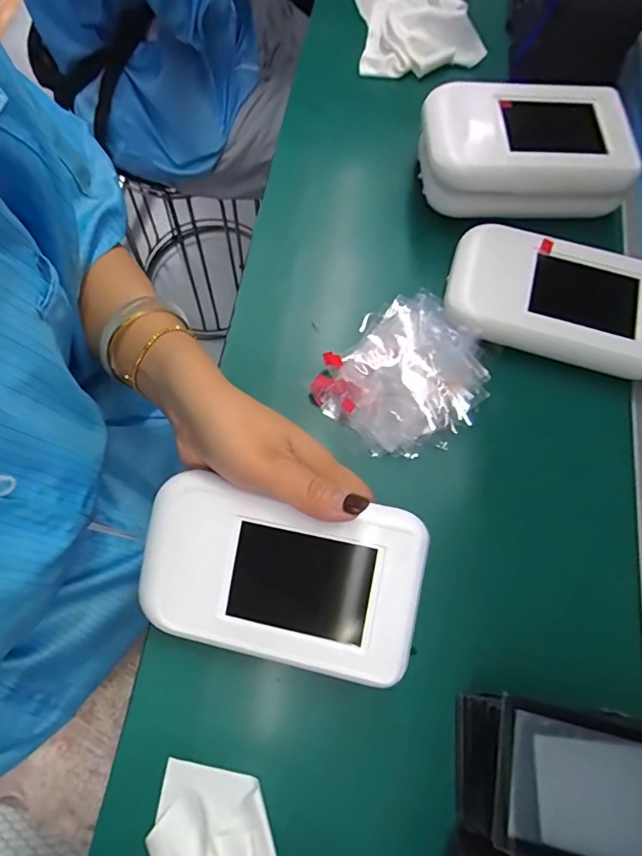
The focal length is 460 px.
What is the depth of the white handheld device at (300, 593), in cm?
26.5
